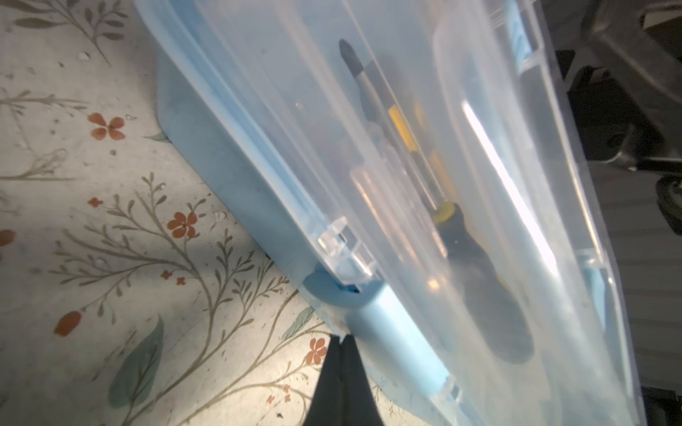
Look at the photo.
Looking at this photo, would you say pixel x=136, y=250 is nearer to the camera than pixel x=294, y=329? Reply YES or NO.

YES

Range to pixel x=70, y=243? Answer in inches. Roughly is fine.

I'd estimate 4 in.

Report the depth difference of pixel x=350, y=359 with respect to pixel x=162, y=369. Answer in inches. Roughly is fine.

About -1 in.

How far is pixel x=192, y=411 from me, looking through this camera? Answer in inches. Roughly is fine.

Maybe 4 in.

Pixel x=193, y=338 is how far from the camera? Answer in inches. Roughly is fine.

I'd estimate 4 in.

